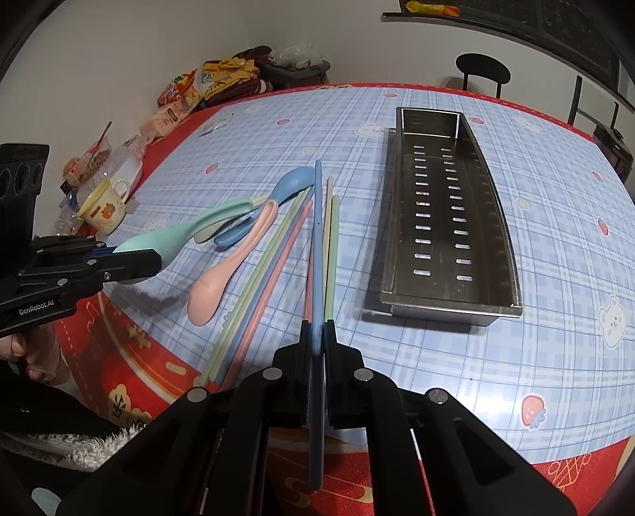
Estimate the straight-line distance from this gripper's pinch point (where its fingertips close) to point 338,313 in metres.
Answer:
0.060

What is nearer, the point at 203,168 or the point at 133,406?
the point at 133,406

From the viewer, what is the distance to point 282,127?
39.1cm

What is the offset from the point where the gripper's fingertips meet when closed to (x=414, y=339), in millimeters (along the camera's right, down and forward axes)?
(70, 18, 32)

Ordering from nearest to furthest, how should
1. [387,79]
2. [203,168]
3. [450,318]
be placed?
[450,318] < [203,168] < [387,79]

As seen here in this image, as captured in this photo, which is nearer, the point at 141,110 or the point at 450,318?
the point at 450,318

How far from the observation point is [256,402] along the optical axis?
6.6 cm

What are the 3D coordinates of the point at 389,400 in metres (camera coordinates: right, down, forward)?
(0.024, 0.043, 0.066)

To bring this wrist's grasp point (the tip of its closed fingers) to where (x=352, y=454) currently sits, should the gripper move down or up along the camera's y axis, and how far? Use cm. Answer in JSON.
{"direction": "down", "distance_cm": 9.2}

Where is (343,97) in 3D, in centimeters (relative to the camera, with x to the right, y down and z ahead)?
(5.8, -34.7, 42.3)

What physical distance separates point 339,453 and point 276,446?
0.046 m

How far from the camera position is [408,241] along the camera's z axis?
205mm

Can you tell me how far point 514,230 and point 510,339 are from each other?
0.114m

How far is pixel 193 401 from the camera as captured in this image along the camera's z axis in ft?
0.208

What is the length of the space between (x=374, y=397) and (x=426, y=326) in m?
0.114

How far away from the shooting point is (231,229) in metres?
0.253

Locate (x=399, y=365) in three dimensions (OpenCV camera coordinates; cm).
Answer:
(5.9, 7.1, 15.4)

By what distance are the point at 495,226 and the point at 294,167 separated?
9.84 inches

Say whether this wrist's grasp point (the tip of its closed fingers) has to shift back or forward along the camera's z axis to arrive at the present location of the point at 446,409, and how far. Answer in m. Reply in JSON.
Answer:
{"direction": "back", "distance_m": 0.070}

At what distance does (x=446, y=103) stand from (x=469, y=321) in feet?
1.393

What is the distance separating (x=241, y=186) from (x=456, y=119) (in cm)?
31.6

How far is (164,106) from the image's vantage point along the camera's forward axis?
2.027 feet

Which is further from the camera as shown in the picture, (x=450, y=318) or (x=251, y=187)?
(x=251, y=187)

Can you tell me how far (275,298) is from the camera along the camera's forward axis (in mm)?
207

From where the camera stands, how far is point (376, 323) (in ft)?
0.574

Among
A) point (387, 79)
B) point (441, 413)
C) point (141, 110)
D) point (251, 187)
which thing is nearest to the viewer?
point (441, 413)

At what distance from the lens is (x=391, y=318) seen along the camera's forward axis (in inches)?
6.84
